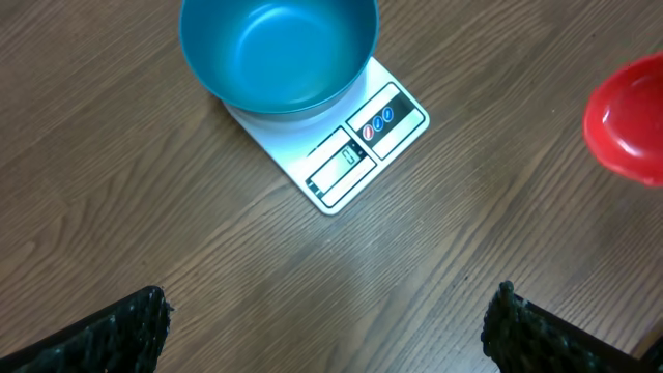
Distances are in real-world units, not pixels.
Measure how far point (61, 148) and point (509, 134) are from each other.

about 489 mm

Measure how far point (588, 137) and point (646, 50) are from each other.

about 332 mm

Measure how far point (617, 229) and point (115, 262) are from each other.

about 519 mm

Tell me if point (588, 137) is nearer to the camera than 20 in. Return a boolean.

true

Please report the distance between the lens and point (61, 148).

about 364 mm

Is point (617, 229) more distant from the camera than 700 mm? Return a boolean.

false

